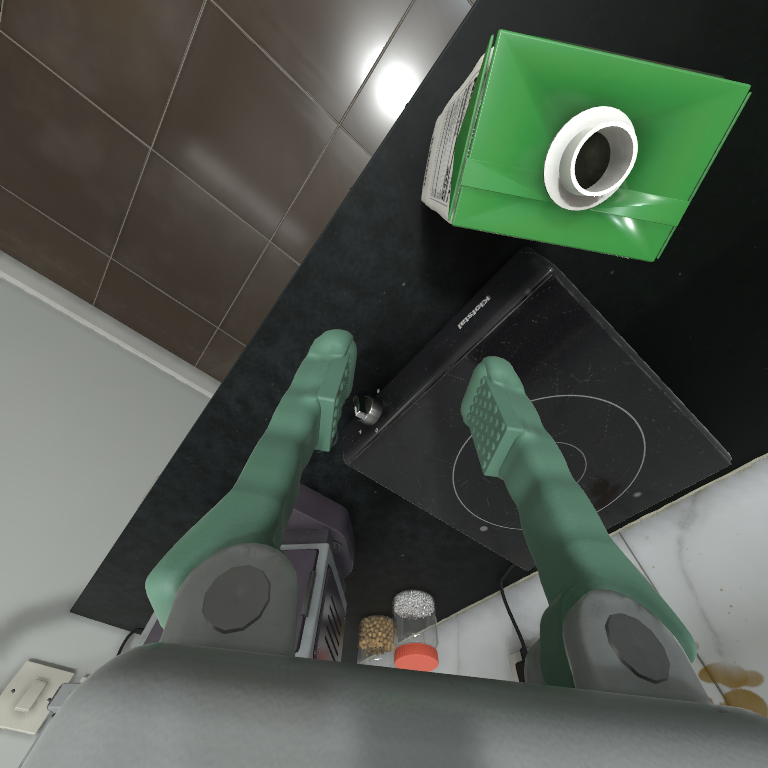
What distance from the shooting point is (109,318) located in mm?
1271

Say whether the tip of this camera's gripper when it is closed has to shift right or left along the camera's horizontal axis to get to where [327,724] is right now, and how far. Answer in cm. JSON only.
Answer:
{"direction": "left", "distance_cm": 1.6}

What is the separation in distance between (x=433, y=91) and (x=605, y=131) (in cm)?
20.3

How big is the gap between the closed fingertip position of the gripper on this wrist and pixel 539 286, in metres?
0.196

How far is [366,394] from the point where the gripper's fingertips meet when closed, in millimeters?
277

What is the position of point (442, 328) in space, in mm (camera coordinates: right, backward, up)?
(61, -349, 58)

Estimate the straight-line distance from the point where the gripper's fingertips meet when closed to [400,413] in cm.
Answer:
21.6

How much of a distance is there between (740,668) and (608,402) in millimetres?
333

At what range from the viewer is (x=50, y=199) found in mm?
1079

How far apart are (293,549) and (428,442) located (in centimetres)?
24.1

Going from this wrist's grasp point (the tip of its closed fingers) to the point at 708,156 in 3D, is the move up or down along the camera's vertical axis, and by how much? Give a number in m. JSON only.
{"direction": "up", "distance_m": 0.081}

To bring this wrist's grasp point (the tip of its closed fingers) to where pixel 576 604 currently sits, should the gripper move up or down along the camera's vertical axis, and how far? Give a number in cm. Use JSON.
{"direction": "down", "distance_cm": 4.2}

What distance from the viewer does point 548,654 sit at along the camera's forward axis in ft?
0.206

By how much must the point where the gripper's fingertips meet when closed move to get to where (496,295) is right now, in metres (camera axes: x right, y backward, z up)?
(0.091, -0.169, 0.078)

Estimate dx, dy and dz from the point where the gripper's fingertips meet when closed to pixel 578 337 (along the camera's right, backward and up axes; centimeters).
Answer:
(16.0, -16.1, 3.8)

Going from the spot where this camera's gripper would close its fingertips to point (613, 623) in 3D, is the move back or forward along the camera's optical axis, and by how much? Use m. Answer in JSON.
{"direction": "back", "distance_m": 0.079}

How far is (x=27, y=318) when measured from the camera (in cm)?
108.0

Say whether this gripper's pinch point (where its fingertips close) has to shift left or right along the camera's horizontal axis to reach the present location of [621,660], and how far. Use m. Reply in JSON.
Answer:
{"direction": "right", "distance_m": 0.026}

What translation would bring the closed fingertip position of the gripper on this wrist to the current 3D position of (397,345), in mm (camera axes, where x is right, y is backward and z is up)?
(4, -240, 40)

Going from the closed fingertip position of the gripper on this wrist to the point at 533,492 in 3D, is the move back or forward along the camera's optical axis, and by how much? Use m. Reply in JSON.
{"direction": "back", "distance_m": 0.045}
